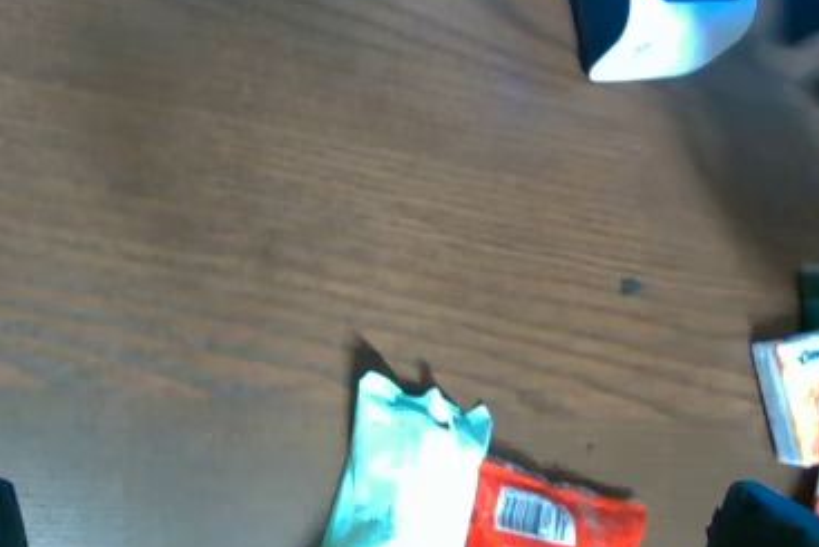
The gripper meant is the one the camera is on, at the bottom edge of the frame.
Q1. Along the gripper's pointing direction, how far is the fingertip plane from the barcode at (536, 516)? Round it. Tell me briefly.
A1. Roughly 0.20 m ahead of the tips.

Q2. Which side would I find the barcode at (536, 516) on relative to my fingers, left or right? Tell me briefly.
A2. Right.

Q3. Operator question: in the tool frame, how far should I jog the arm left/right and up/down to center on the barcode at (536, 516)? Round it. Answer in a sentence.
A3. The gripper should go 0.09 m to the right and 0.20 m down.

